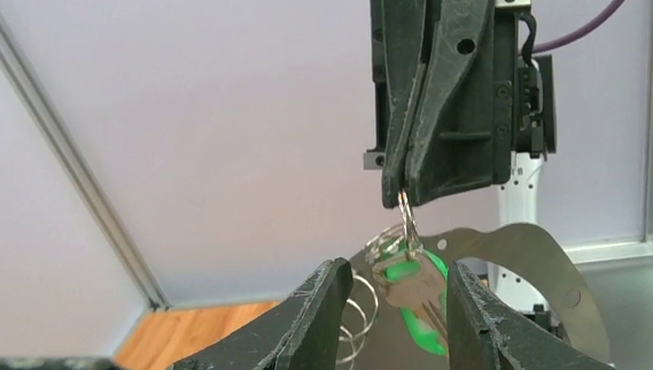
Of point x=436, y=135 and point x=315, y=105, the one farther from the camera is point x=315, y=105.
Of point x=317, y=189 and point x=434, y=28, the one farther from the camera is point x=317, y=189.
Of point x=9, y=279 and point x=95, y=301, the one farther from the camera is point x=95, y=301.
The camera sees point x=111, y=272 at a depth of 105cm.
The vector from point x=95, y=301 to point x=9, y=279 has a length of 18cm.
